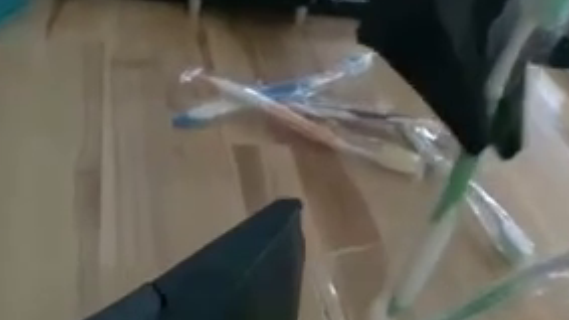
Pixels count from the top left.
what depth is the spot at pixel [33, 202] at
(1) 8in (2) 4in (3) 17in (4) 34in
(3)
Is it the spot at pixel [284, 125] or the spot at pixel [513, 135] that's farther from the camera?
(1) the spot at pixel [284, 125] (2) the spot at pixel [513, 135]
(1)
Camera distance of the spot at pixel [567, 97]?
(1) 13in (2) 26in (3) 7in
(2)
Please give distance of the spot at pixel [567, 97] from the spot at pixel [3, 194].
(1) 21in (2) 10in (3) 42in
(1)
